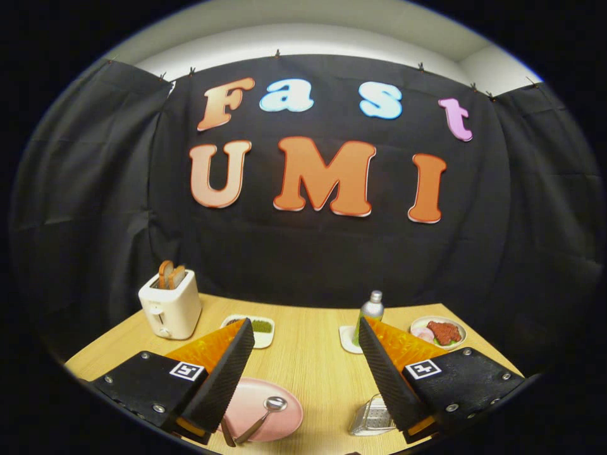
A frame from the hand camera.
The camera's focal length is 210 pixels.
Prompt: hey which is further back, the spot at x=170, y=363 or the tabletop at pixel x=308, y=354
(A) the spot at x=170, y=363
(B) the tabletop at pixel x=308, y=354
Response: B

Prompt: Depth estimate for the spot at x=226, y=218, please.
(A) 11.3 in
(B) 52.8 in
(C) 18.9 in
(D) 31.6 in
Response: D

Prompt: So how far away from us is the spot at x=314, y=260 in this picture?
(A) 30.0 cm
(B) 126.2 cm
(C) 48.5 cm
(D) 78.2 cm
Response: D

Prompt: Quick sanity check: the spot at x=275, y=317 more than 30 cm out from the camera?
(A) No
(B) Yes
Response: B

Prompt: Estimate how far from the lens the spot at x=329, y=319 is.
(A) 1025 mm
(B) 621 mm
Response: B

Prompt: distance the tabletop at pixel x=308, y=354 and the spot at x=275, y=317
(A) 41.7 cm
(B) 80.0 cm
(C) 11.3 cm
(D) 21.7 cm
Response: D

